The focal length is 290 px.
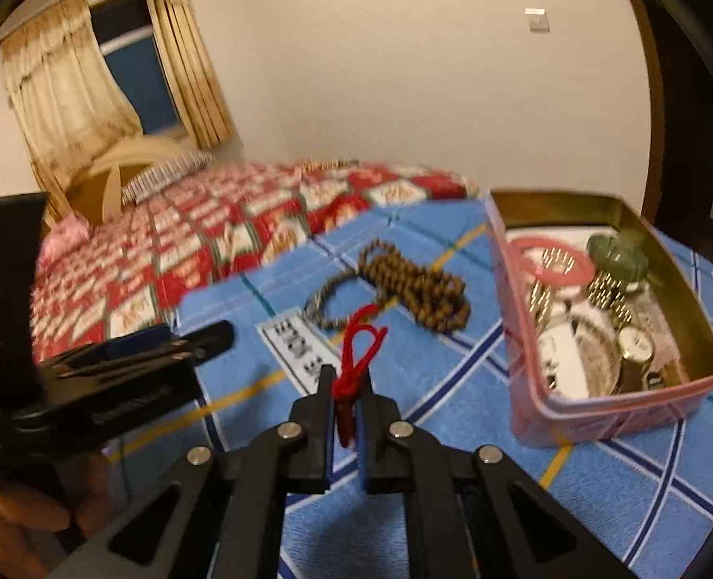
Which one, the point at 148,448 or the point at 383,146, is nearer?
the point at 148,448

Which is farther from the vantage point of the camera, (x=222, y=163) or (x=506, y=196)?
(x=222, y=163)

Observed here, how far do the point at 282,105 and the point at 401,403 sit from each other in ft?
7.579

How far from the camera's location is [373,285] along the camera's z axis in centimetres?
23.4

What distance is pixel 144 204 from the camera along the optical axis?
1.220m

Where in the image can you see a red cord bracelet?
(358, 350)

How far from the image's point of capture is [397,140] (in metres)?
1.421

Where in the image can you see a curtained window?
(110, 71)

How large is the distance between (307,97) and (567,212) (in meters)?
1.930

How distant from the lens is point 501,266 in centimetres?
18.2

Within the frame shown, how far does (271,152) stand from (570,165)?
2.064 meters

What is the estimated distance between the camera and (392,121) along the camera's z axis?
1.358 metres

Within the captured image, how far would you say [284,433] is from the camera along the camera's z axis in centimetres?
7.3

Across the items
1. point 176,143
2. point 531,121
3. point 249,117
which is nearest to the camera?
point 531,121

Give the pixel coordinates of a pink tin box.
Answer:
[600,417]

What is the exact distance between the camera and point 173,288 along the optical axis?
307 mm

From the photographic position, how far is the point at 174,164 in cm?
140.2

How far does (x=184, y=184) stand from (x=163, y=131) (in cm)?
80.7

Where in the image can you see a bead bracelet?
(333, 303)

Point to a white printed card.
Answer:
(296, 346)

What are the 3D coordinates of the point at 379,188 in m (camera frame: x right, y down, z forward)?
(0.036, -0.154, 0.426)

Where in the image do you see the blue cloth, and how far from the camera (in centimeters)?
[443,380], 15.6 centimeters

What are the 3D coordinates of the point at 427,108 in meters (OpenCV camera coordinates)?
(0.352, -0.870, 1.177)
